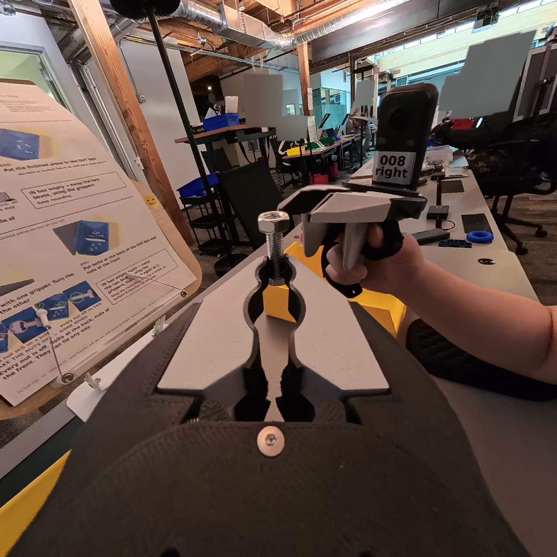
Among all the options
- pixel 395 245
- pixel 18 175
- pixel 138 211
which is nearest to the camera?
pixel 395 245

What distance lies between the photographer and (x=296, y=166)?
444.8 cm

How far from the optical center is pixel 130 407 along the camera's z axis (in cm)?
6.0

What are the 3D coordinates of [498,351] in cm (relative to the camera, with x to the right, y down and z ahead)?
(27.7, 9.2, 29.5)

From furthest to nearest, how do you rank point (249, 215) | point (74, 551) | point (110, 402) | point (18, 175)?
point (249, 215)
point (18, 175)
point (110, 402)
point (74, 551)

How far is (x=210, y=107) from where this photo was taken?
211.8cm

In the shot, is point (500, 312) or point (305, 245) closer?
point (305, 245)

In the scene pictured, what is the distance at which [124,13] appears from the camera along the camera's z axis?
56.93 inches

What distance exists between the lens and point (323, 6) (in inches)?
176.09

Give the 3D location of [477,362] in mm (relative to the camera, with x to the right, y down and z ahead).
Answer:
(296, 125, 347)

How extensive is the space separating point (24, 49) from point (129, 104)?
1575 millimetres

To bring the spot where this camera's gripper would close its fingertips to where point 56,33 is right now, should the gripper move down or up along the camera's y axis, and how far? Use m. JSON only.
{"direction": "up", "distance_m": 3.055}

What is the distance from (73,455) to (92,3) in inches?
138.63

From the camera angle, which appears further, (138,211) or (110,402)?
(138,211)

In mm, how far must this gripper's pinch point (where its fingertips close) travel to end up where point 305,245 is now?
53

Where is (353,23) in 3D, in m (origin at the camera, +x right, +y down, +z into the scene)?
(1.529, -5.217, 4.784)

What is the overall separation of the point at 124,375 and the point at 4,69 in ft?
16.402

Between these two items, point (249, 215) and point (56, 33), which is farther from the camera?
point (56, 33)

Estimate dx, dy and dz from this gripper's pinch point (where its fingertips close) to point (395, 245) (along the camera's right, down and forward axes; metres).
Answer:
(0.097, -0.012, 0.039)

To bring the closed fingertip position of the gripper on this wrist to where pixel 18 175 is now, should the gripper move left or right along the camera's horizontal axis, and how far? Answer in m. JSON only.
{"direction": "left", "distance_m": 0.343}

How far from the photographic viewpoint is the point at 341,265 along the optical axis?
228 millimetres

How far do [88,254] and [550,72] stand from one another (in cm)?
213.2

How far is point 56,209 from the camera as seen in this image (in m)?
0.329

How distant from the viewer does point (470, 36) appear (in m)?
4.644

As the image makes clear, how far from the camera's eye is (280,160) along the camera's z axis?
4389 mm

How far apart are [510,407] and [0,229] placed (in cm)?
69.1

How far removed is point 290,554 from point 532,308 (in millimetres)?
402
